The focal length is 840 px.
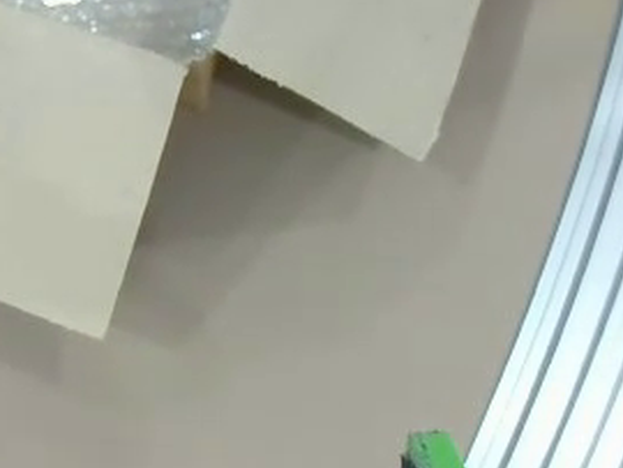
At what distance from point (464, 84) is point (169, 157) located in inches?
6.03

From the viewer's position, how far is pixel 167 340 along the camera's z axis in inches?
15.75

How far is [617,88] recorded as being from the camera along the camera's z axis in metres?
0.585

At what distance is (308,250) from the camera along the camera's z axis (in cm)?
40.8

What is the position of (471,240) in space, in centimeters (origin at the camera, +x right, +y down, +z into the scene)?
(8.1, 0.3, 41.6)

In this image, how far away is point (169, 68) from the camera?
0.299 metres

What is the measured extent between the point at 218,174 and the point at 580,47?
7.99 inches

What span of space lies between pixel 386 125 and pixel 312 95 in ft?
0.142

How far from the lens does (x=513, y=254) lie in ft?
1.374

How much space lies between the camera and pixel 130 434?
1.306ft

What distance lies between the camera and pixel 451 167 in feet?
1.363

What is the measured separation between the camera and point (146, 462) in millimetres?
399

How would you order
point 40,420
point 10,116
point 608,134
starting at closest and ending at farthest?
1. point 10,116
2. point 40,420
3. point 608,134

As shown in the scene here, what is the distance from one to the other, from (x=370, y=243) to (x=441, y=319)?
0.173 ft

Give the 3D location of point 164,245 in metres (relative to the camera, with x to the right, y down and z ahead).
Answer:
(-0.070, 0.006, 0.400)

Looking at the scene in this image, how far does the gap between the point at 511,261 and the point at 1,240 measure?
0.247 m

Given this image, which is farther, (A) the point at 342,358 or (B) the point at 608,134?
(B) the point at 608,134

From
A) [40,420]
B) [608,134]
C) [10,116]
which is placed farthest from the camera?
[608,134]

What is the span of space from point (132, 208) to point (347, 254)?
12.4 cm

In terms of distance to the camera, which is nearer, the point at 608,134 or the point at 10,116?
the point at 10,116

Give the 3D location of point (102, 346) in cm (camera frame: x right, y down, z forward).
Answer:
(-10.1, 5.6, 39.7)

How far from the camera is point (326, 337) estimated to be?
0.408 m

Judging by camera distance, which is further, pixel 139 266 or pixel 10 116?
pixel 139 266
